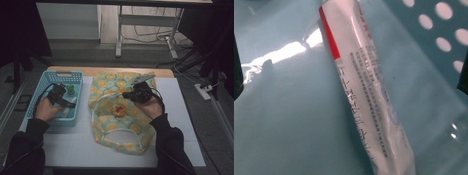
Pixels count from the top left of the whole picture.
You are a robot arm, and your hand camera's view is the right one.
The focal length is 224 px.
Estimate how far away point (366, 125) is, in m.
0.108
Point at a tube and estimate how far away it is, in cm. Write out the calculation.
Location: (364, 86)
Endpoints: (342, 86), (380, 73)
Size in the image = √((380 − 342)² + (86 − 73)²) = 40 px
Real size ≈ 2.0 cm
Depth = focal length × real size ÷ size in the image = 224 × 2.0 ÷ 40 = 11.2 cm
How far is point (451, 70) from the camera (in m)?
0.122
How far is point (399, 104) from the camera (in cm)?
12.9
